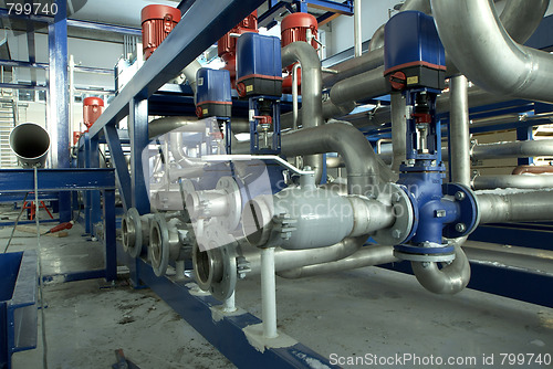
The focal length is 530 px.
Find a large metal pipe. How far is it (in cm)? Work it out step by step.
Pixel: (309, 93)
Endpoints: (301, 42), (320, 180)
Apparent size = sqrt((320 - 301)**2 + (180 - 42)**2) = 139 px
Physical size ~ 87.9 cm
Distance = focal length * physical size / apparent size = 530 * 87.9 / 139 = 335.2 cm
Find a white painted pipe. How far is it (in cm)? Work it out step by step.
Pixel: (269, 293)
Endpoints: (267, 248), (270, 337)
Apparent size = sqrt((270 - 267)**2 + (337 - 248)**2) = 89 px
Physical size ~ 32.3 cm
Distance = focal length * physical size / apparent size = 530 * 32.3 / 89 = 192.3 cm
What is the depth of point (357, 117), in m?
4.85
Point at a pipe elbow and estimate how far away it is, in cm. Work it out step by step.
Pixel: (445, 274)
Endpoints: (417, 278), (469, 270)
Apparent size = sqrt((469 - 417)**2 + (278 - 270)**2) = 53 px
Physical size ~ 23.7 cm
Distance = focal length * physical size / apparent size = 530 * 23.7 / 53 = 237.0 cm
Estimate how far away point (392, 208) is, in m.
2.08
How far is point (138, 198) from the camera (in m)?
3.37
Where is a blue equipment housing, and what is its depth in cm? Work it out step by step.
Pixel: (414, 52)
Endpoints: (404, 11), (421, 86)
Apparent size = sqrt((421 - 404)**2 + (86 - 11)**2) = 77 px
Physical size ~ 31.8 cm
Distance = focal length * physical size / apparent size = 530 * 31.8 / 77 = 218.9 cm
